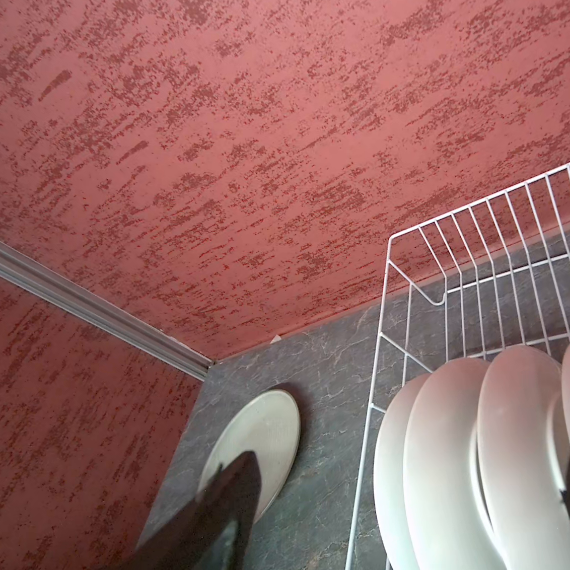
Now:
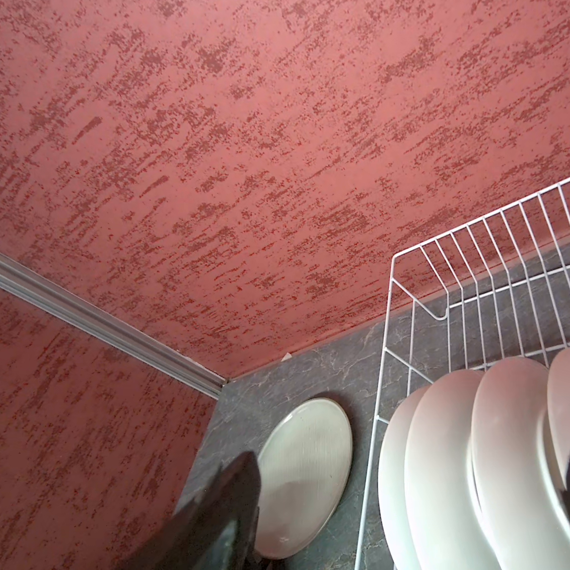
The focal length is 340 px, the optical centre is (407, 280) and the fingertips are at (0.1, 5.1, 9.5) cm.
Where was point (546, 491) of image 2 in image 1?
[555, 488]
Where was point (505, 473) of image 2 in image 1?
[512, 468]
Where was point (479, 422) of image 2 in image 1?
[485, 413]
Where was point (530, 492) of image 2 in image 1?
[539, 488]
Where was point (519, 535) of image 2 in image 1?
[526, 533]
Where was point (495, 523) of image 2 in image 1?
[501, 521]
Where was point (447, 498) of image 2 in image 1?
[448, 491]
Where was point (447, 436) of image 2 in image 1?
[448, 427]
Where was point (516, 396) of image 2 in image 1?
[524, 386]
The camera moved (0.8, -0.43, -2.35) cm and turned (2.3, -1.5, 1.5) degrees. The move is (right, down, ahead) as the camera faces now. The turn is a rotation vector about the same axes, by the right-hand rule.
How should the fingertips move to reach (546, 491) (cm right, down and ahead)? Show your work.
Same point in image 1: (555, 488)
Lens distortion: small
Corrected for the turn = (555, 488) rotated by (-2.3, 1.5, -1.5) degrees = (576, 506)
Shift in x = 576 - 546 = 30 px
Pixels from centre = 576 - 407 = 169 px
Depth = (focal length · move right - pixels from centre · move ahead) / shift = (340 · 0.8 - 169 · (-2.35)) / 30 = (272 - (-397.15)) / 30 = 669.15 / 30 = 22.3 cm
Right of the camera ≈ 9.1 cm
Down from the camera ≈ 13.0 cm
From the fingertips = (right, down, depth) - fingertips = (9.1, 13.0, 22.3) - (0.1, 5.1, 9.5) = (9.0, 7.9, 12.8) cm
Would closing now pinch that exact spot? no
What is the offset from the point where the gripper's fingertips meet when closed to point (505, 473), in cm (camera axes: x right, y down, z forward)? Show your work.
Same point in image 1: (512, 468)
Lens distortion: small
Corrected for the turn = (512, 468) rotated by (-2.3, 1.5, -1.5) degrees = (530, 485)
Shift in x = 530 - 505 = 25 px
Pixels from centre = 530 - 407 = 123 px
Depth = (focal length · move right - pixels from centre · move ahead) / shift = (340 · 0.8 - 123 · (-2.35)) / 25 = (272 - (-289.05)) / 25 = 561.05 / 25 = 22.4 cm
Right of the camera ≈ 6.4 cm
Down from the camera ≈ 11.9 cm
From the fingertips = (right, down, depth) - fingertips = (6.4, 11.9, 22.4) - (0.1, 5.1, 9.5) = (6.3, 6.8, 12.9) cm
Would closing now pinch that exact spot? no
